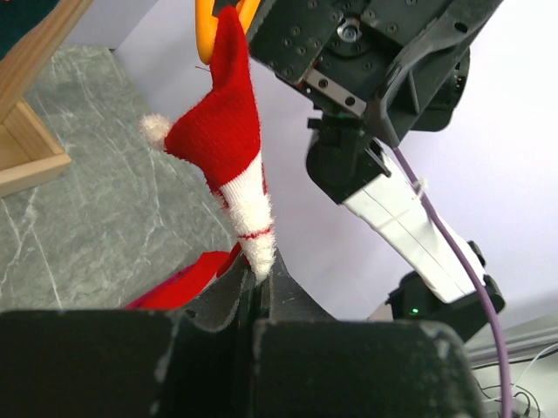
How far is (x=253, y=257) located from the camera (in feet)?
0.35

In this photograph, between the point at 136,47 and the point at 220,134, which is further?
the point at 136,47

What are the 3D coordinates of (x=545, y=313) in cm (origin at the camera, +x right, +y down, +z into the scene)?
(57.1, 21.8, 72.0)

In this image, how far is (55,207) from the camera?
0.49 meters

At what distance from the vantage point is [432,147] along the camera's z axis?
65.9 cm

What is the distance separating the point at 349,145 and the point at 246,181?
20.6 centimetres

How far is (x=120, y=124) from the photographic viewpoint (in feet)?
2.19

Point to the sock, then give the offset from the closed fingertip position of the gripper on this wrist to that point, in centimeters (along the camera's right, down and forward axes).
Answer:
(222, 144), offset (-0.8, -3.5, -6.0)

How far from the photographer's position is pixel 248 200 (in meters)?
0.10

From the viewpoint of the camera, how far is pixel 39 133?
0.46 m

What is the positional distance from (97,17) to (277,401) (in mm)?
805

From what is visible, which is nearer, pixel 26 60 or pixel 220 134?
pixel 220 134

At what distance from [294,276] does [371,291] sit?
0.624ft

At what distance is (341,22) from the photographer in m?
0.20

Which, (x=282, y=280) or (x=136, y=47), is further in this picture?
(x=136, y=47)

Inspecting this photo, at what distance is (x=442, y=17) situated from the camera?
0.17 metres

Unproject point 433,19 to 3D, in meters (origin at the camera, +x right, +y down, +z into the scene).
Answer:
(0.081, -0.099, 0.175)

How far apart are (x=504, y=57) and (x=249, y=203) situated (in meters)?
0.67
